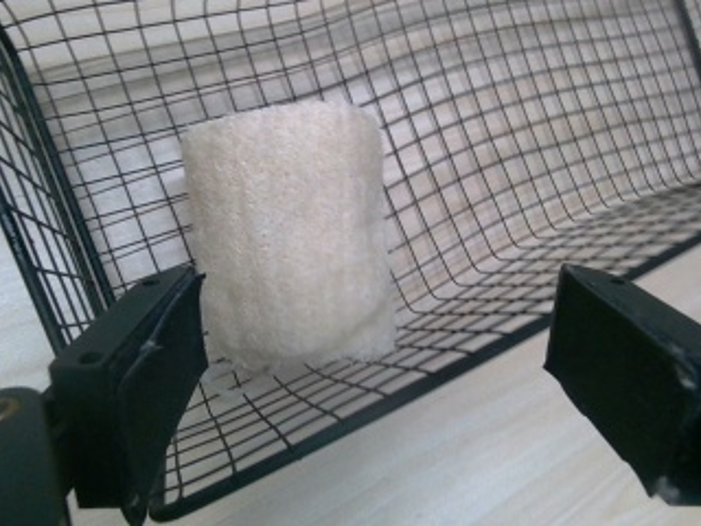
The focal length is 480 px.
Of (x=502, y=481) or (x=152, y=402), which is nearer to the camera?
(x=152, y=402)

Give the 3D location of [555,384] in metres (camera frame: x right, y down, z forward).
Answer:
(0.100, 0.060, 0.237)

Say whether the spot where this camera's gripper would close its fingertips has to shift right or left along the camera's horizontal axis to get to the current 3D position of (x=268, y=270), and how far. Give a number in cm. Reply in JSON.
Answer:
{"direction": "left", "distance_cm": 2.9}

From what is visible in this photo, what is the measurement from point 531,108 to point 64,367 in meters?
0.253

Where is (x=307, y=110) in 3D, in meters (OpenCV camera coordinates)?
(-0.012, -0.044, 0.136)

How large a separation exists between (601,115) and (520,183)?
0.075 m

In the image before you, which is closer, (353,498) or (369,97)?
(353,498)

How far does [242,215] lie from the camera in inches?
5.31

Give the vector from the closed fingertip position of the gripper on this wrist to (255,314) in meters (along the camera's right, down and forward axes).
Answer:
(-0.033, 0.008, 0.022)

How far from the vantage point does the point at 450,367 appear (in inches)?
4.81

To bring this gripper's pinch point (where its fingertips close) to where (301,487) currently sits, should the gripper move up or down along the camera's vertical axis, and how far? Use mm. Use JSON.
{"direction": "down", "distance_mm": 82}

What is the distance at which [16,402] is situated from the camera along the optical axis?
0.059 m

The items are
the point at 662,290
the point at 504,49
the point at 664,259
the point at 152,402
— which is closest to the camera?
the point at 152,402

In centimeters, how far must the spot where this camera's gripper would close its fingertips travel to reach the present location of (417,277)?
10.6

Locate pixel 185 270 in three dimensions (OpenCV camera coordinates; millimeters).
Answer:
(-32, 1, 90)

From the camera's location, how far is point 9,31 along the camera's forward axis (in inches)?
6.46

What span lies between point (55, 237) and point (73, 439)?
11.5 centimetres

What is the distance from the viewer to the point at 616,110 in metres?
0.277

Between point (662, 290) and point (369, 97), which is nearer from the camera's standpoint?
point (369, 97)

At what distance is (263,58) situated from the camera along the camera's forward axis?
0.654ft

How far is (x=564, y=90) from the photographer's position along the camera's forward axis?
0.263 meters

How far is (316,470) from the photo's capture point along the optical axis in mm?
189

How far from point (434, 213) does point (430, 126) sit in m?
0.043

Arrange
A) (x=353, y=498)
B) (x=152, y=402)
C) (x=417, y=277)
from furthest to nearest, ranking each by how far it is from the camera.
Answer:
(x=417, y=277) → (x=353, y=498) → (x=152, y=402)

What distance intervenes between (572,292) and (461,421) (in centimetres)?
14.2

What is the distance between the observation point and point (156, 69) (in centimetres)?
18.2

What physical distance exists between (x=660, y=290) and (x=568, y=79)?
128mm
